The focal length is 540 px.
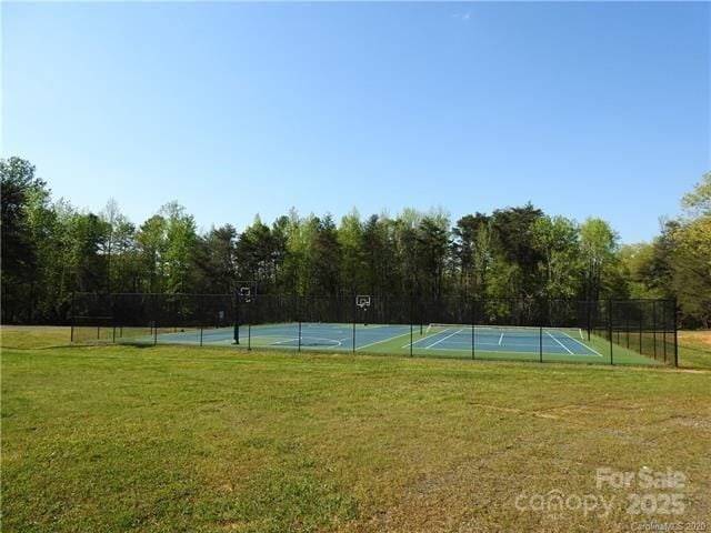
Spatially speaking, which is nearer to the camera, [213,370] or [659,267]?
[213,370]

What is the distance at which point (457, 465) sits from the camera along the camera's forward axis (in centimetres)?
591

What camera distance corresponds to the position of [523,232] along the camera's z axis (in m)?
59.8

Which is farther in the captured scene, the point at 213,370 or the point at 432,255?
the point at 432,255

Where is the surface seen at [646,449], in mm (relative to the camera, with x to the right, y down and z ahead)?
(3616, 2275, 6680)

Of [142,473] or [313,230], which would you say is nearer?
[142,473]

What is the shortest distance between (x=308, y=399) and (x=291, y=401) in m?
0.39

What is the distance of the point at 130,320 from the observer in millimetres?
38906

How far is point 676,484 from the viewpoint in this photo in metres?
5.32

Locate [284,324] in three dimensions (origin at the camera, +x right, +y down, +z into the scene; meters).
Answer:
(-6.14, 5.07, 46.69)

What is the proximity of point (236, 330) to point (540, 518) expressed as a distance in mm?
21495

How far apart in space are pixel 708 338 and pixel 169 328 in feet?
124

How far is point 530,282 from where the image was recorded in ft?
192

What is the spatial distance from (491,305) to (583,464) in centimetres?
4628

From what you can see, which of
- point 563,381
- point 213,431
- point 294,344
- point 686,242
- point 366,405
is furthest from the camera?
point 686,242

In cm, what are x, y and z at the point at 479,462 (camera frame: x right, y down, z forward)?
(139, 220, 603)

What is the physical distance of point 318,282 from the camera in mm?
62281

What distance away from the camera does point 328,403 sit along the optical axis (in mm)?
9789

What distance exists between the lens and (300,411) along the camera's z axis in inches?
354

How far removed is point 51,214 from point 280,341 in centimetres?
3978

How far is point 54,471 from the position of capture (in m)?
5.61

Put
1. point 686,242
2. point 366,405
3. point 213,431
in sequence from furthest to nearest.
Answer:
point 686,242
point 366,405
point 213,431

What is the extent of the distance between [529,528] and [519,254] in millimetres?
57749
